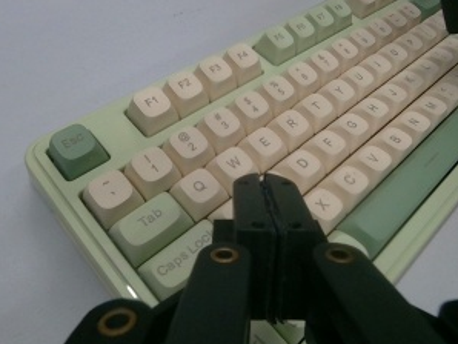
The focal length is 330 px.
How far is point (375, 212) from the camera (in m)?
0.137
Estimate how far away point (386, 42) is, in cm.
20.7
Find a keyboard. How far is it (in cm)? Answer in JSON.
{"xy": [363, 103], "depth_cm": 17.2}
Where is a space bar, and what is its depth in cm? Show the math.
Pixel: (378, 217)
Edges: (404, 161), (432, 190)
Apparent size = sqrt((432 - 404)**2 + (190 - 161)**2) = 40 px
Actual size ~ 1.7 cm
Distance from the camera = focal length * actual size / apparent size = 330 * 1.7 / 40 = 14.0 cm
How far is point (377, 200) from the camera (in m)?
0.141
